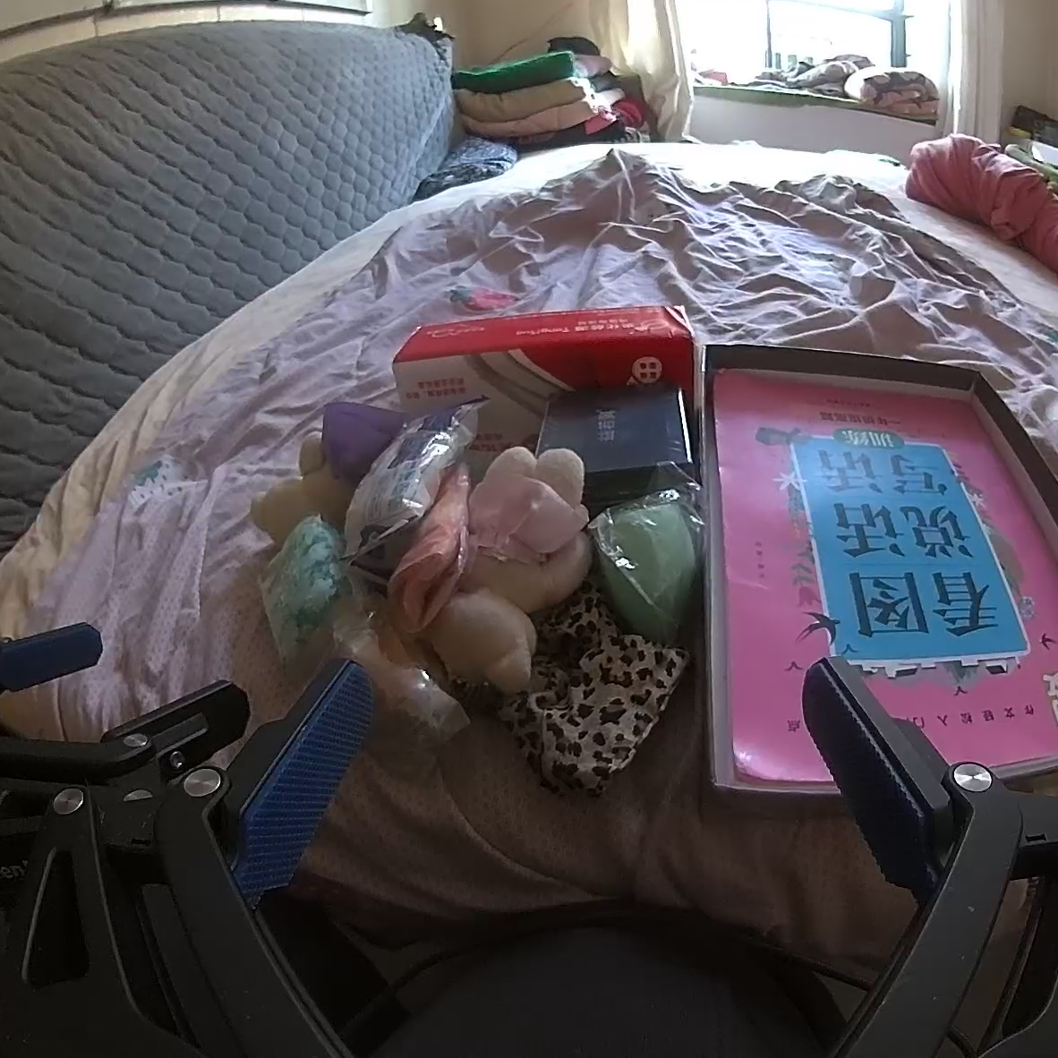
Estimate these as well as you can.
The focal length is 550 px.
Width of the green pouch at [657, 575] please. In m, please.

0.044 m

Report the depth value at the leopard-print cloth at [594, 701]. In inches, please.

7.7 in

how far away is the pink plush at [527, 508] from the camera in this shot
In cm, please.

22.2 cm

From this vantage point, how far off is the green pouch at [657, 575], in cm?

21.4 cm

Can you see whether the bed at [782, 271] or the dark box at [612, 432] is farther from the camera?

the bed

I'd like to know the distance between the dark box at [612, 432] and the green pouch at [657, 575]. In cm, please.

8.3 cm

